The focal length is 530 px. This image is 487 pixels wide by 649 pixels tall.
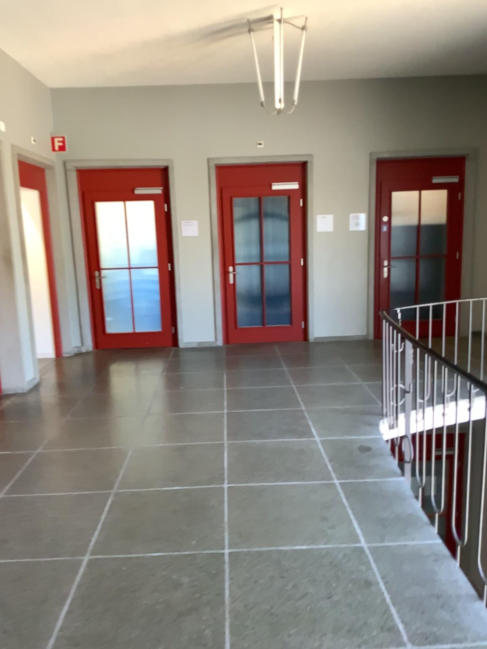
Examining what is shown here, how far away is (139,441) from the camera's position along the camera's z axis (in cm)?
402

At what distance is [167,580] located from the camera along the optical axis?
2412 millimetres

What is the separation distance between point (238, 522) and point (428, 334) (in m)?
2.55

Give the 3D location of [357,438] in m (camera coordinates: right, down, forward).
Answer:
(0.85, 0.89, 3.92)

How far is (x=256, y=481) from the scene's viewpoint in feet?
11.0

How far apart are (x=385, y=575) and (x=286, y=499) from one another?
0.81 m

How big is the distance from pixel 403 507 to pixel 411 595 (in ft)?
2.40

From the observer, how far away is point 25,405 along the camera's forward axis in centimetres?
488

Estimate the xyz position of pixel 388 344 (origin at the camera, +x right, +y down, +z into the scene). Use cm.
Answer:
(98, 19, 361)

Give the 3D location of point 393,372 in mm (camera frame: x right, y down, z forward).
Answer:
(984, 361, 3484)

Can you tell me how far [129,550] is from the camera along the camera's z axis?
2650 millimetres

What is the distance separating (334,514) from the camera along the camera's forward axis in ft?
9.59

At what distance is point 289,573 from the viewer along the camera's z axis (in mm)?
2439

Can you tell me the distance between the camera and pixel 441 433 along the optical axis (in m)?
2.69

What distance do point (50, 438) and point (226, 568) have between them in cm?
215

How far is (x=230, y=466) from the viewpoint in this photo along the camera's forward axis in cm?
357

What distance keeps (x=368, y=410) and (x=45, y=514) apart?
2643mm
